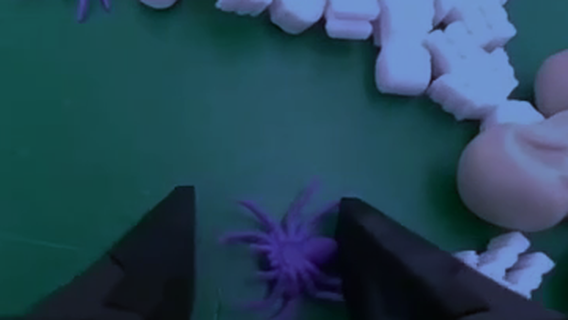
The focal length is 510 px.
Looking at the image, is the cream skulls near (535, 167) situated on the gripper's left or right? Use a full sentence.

Relative to my fingers, the cream skulls near (535, 167) are on my right.

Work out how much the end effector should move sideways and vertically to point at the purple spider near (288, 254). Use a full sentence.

Getting the TCP in line with the purple spider near (288, 254) takes 0.5 centimetres right and 0.7 centimetres down.

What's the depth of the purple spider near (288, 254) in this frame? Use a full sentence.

From the viewpoint of this photo, the purple spider near (288, 254) is 10.9 centimetres away.

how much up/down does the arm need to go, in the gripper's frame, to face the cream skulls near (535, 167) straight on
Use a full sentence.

According to the wrist camera, the cream skulls near (535, 167) sit relative to the claw's center line at 1.4 centimetres up.

